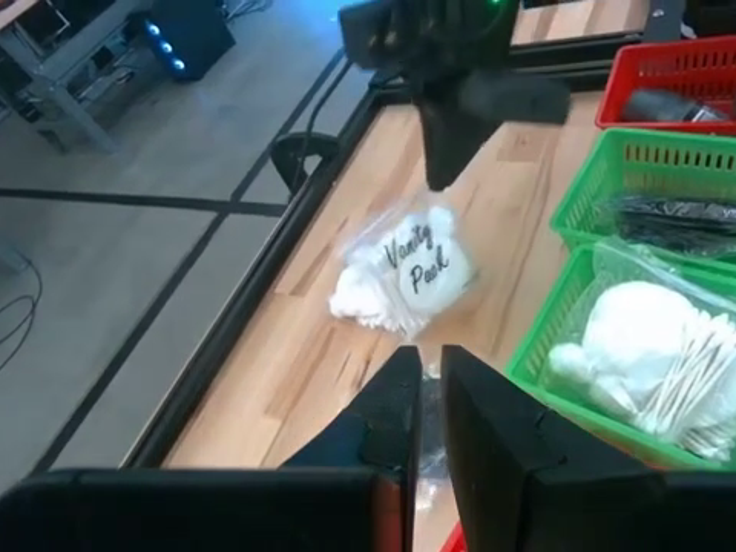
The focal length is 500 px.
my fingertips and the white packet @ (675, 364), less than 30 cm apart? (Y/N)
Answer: Y
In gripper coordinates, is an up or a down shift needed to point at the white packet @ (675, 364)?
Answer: down
